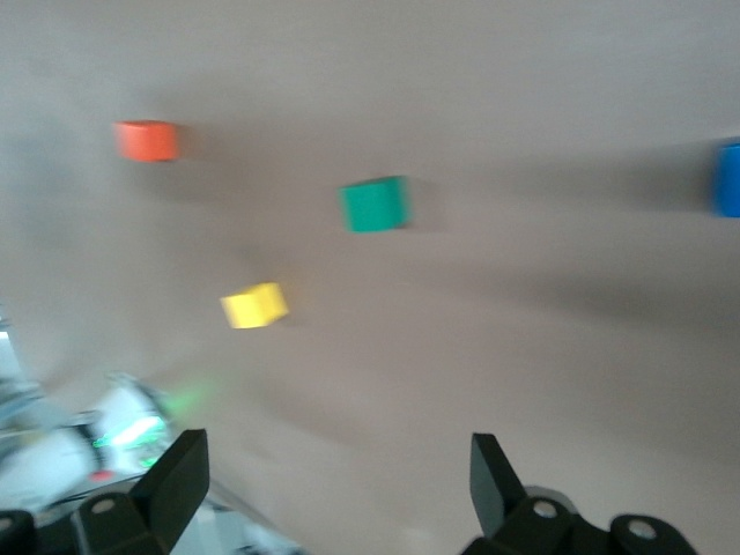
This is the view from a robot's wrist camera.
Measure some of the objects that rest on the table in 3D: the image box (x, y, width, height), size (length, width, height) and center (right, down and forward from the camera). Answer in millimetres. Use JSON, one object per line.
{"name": "green cube", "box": [339, 176, 71, 58], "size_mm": [53, 53, 49], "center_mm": [9, -79, 484]}

